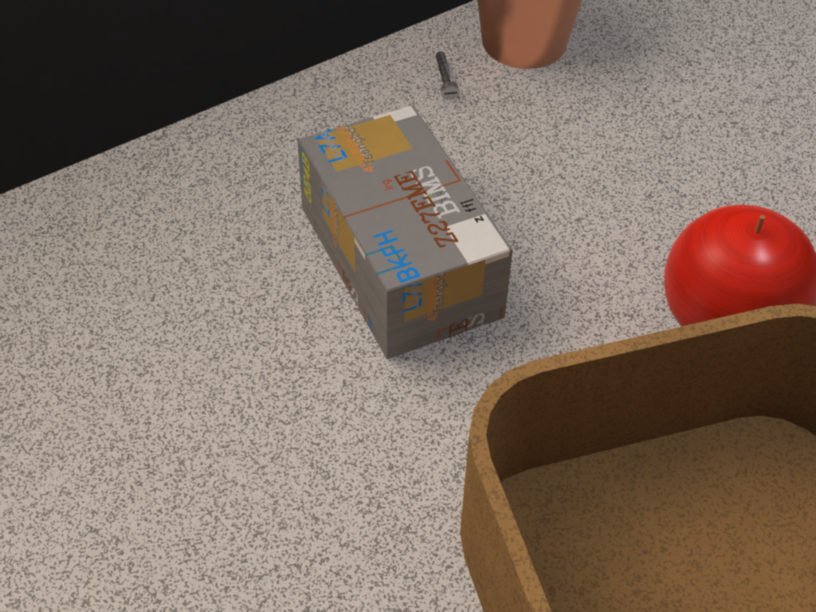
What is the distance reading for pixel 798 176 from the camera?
733mm

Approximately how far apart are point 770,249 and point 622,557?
16.3 centimetres

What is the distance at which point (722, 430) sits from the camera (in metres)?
0.613

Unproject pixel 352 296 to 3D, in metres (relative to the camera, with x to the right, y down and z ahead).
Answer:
(-0.029, -0.005, 0.665)

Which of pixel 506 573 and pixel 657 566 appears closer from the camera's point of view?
pixel 506 573

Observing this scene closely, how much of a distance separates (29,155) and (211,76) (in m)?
0.144

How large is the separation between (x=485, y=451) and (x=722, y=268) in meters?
0.167

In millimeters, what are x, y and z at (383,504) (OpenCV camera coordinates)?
(-11, 93, 587)

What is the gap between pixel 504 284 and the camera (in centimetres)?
63.8

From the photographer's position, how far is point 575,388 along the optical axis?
555mm

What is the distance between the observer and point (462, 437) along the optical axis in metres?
0.612

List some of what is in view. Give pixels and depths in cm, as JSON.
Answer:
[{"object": "bolt", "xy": [448, 84], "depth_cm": 76.3}]

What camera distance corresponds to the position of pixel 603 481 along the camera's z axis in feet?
1.948

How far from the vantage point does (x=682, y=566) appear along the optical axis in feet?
1.856

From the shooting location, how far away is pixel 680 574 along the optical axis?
1.848 ft

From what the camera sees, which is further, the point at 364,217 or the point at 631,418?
the point at 364,217

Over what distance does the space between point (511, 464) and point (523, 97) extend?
0.276 metres

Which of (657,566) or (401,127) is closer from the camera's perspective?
(657,566)
